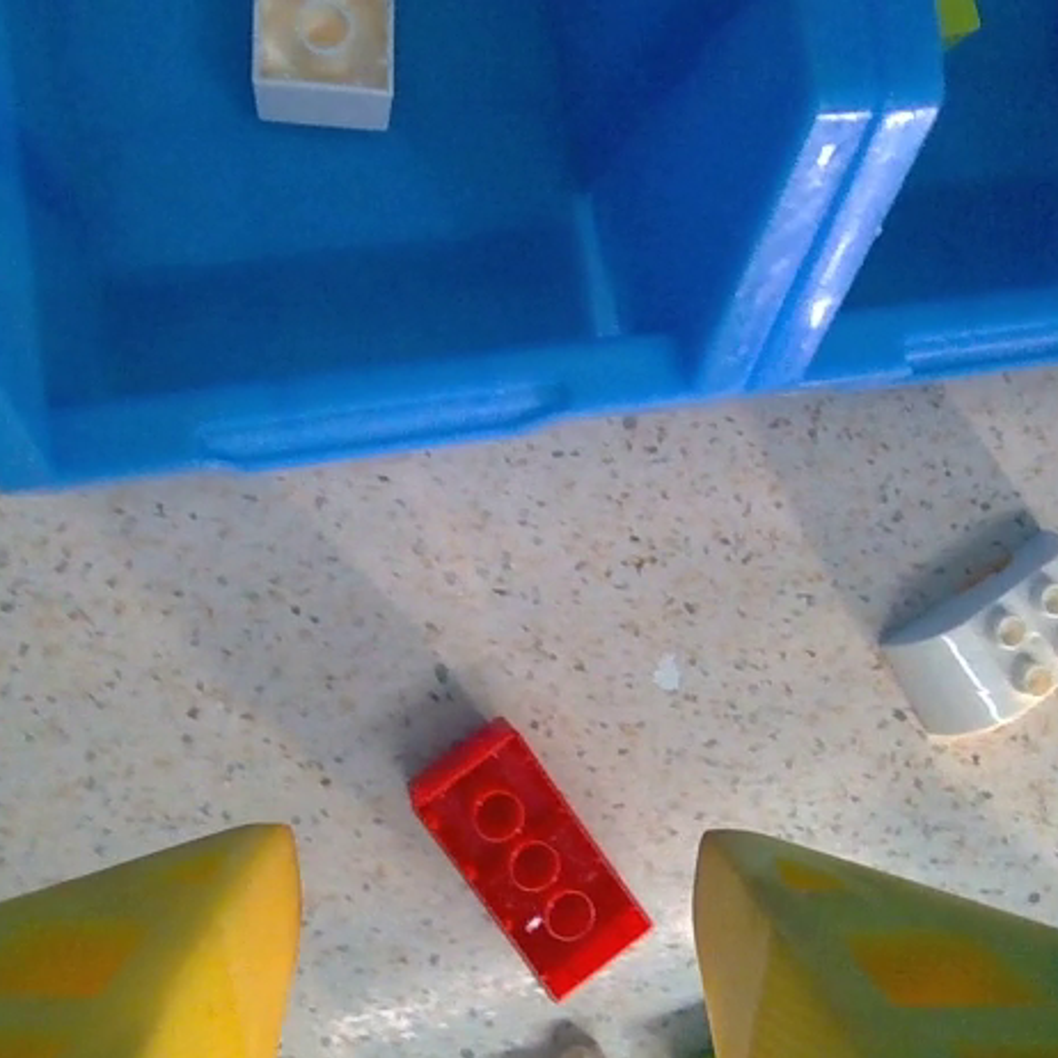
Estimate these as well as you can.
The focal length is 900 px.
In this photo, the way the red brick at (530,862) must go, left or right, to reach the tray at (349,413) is left.
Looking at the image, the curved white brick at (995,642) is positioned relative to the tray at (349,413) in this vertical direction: down.
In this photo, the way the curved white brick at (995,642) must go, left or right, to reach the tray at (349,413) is left.
